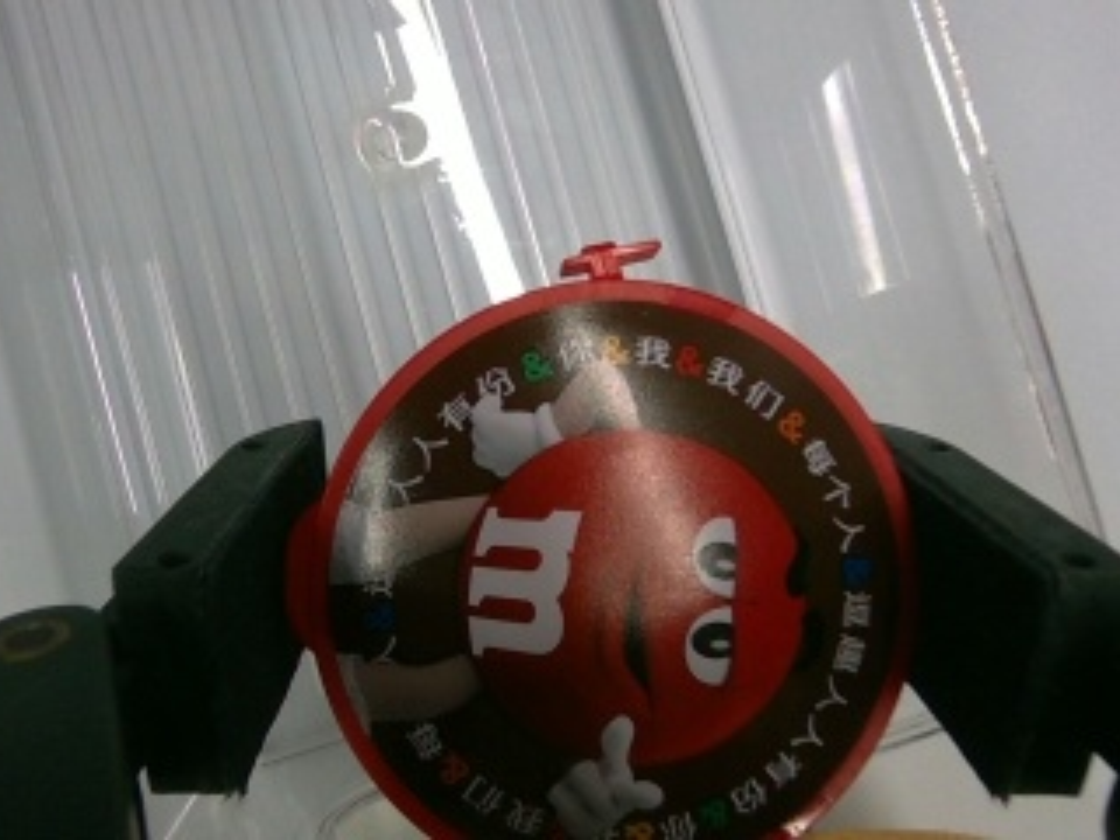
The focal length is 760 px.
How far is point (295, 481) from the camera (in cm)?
8.3
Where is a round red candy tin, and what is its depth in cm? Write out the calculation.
Pixel: (607, 586)
Edge pixels: (309, 544), (908, 544)
Span in the image = 908 - 309 = 599 px
Physical span ≈ 5.6 cm
Depth = focal length · physical span / span in the image = 760 · 5.6 / 599 = 7.1 cm
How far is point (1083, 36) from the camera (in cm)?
20.5
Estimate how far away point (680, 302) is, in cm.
6.9
